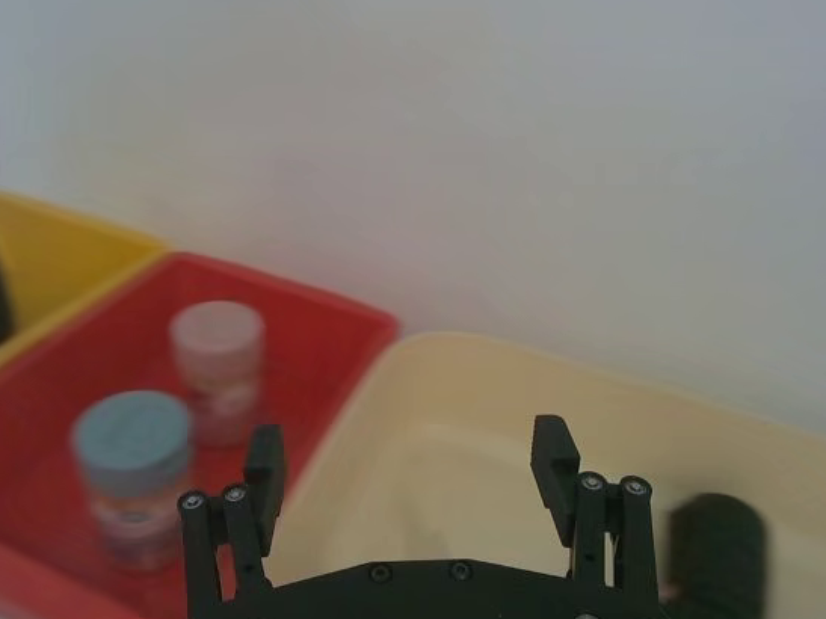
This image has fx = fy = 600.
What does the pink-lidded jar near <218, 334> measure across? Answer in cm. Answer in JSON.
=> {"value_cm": 4.7}
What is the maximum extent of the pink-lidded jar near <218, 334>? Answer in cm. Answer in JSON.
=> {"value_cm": 9.0}
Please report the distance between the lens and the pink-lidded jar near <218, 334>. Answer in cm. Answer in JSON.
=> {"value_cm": 34.1}
